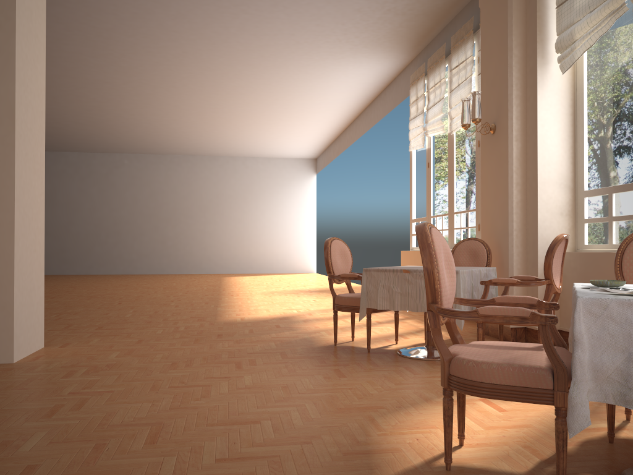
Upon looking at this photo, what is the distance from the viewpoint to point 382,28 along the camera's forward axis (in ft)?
25.9

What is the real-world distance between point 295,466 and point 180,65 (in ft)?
28.5

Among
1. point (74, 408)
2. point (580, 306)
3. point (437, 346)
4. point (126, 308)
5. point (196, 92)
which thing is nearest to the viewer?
point (580, 306)

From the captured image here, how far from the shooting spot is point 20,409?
2800 mm

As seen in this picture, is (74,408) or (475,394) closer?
(475,394)

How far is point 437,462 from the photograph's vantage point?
2.11m

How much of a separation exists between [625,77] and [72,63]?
8545 mm

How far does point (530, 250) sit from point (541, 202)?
16.6 inches

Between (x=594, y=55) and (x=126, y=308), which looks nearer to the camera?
(x=594, y=55)

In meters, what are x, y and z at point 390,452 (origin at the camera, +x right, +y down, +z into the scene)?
(0.30, 0.84, 2.21)

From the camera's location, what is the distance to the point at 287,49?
8729 millimetres

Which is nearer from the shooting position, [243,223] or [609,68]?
[609,68]

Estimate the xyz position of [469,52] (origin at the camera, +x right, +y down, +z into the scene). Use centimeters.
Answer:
(188, -235, 672)

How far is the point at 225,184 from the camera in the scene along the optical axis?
61.2 feet

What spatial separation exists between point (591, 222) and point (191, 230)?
1540 centimetres

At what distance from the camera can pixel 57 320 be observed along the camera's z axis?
6.31 meters

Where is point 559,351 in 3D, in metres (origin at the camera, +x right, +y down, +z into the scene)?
(0.92, 0.41, 2.08)

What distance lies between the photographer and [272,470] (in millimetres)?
2026

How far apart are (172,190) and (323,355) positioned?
15.2m

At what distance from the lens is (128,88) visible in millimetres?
10803

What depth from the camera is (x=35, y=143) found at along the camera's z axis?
438cm

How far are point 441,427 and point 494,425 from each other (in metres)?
0.26

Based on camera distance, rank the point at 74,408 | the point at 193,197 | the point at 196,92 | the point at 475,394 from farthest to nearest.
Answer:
the point at 193,197, the point at 196,92, the point at 74,408, the point at 475,394
